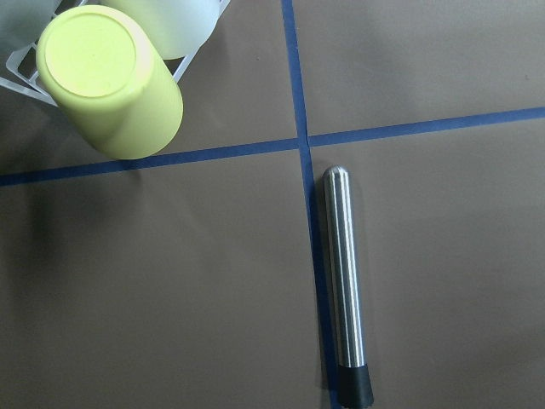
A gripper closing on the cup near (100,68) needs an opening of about 6 cm.
